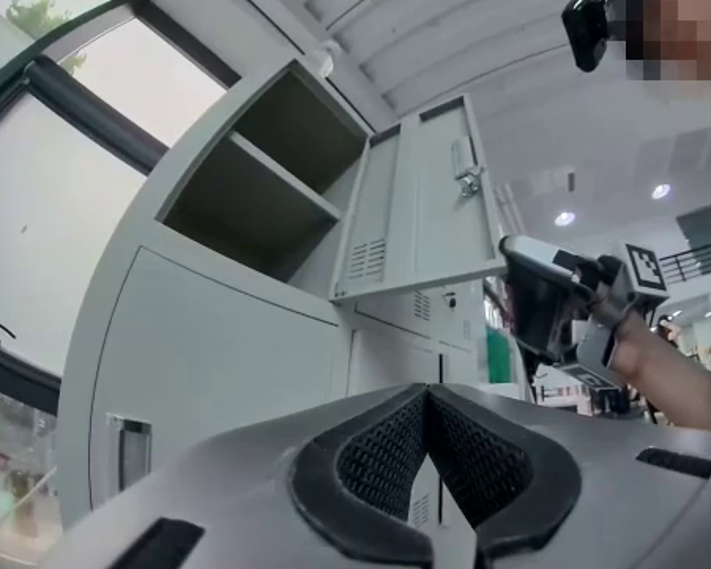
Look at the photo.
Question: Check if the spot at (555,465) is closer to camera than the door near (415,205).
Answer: Yep.

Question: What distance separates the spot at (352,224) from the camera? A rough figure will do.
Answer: About 42cm.

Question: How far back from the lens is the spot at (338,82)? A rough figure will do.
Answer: About 110cm.

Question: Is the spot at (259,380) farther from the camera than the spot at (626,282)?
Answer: Yep.

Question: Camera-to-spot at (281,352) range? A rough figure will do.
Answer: About 29cm.

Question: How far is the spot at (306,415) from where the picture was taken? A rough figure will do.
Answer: About 8cm.

